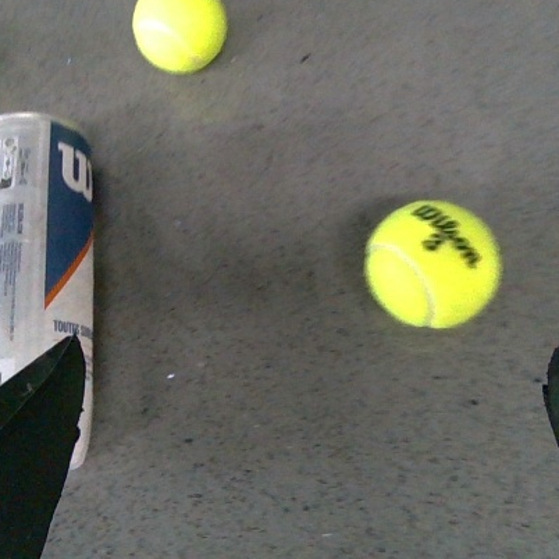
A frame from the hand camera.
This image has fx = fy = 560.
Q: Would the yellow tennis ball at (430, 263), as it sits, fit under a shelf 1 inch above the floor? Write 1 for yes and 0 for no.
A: 0
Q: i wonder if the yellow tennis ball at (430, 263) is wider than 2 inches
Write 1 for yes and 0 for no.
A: 1
